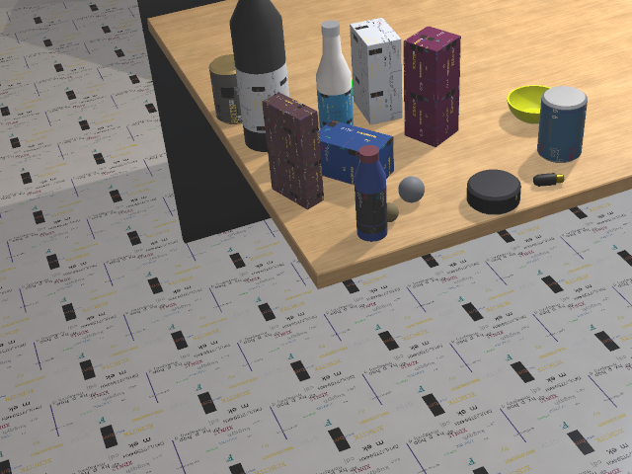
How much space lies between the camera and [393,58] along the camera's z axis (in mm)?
1722

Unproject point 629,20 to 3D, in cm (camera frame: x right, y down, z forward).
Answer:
(65.5, -45.3, 205.1)

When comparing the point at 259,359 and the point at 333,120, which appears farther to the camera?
the point at 259,359

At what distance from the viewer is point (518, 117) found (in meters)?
1.74

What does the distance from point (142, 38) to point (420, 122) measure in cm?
213.2

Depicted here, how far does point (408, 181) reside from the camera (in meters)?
1.57

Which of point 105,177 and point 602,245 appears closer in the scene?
point 602,245

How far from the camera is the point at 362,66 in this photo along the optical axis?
174.6 cm

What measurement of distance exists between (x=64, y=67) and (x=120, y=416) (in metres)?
1.72

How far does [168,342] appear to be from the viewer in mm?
2308

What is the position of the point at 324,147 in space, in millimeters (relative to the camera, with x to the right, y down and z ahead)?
(14, -148, 1629)

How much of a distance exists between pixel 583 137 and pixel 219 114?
0.65 metres

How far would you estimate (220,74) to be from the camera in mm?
1758

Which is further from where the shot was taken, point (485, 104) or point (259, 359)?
point (259, 359)

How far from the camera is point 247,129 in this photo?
1.73 meters

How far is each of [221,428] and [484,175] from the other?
2.817 ft

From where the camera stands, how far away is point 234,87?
1.77 metres
